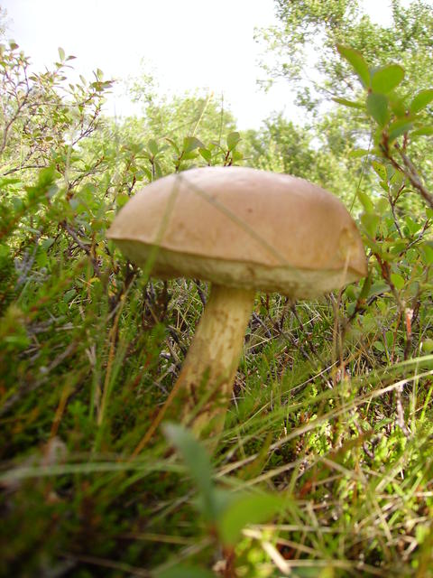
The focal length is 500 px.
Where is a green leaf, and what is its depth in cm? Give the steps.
Pixel: (195, 464)
Endpoints: (175, 424), (215, 517)
Span in pixels = sqrt((215 - 175)^2 + (517 - 424)^2) = 101 px
Real span: about 2.3 cm
Distance = focal length * real span / span in pixels = 500 * 2.3 / 101 = 11.4 cm
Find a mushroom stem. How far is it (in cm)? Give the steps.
Pixel: (214, 358)
Endpoints: (196, 433), (232, 288)
Span in pixels = sqrt((232 - 196)^2 + (433 - 288)^2) = 149 px
Real span: about 6.5 cm
Distance = focal length * real span / span in pixels = 500 * 6.5 / 149 = 21.8 cm
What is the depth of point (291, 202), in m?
0.175
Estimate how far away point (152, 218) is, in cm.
17.5
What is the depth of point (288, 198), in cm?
17.6
